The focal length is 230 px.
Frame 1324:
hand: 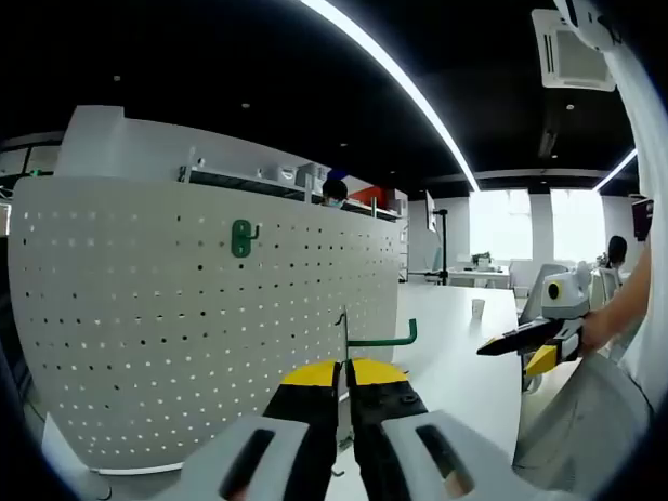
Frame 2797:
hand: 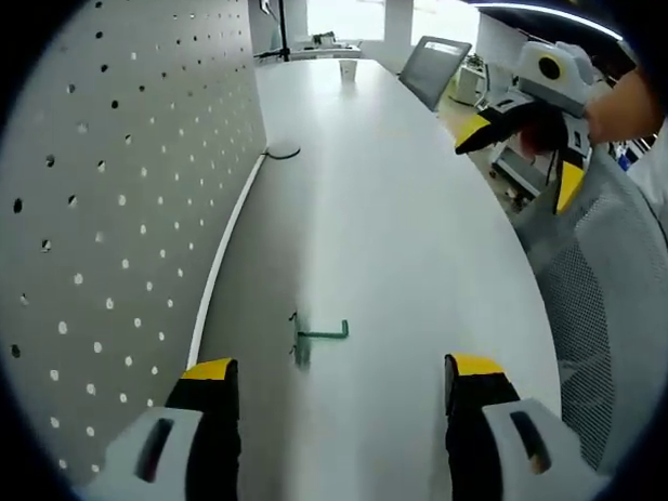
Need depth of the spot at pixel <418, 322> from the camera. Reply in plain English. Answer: It's 17.5 centimeters away.
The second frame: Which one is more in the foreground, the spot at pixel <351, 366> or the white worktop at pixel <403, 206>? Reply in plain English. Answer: The spot at pixel <351, 366>, it seems.
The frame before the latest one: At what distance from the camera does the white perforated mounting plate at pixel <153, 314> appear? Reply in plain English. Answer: Depth: 17.5 centimeters.
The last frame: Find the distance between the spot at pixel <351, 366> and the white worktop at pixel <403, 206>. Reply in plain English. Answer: Best guess: 18.6 centimeters.
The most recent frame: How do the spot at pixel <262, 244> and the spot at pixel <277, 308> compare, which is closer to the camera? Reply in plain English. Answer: It looks like the spot at pixel <277, 308> is nearer.
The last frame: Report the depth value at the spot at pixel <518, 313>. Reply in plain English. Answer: 17.1 centimeters, roughly.
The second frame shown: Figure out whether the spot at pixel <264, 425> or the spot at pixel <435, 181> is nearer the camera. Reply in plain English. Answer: Going with the spot at pixel <264, 425>.
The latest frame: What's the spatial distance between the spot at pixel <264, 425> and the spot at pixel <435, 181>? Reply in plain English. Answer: Roughly 34.1 centimeters in a straight line.
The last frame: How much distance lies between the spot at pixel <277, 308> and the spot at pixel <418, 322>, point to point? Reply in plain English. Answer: 11.9 centimeters or so.
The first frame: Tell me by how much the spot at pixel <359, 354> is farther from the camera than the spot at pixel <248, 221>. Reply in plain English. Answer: It's 17.4 centimeters deeper.
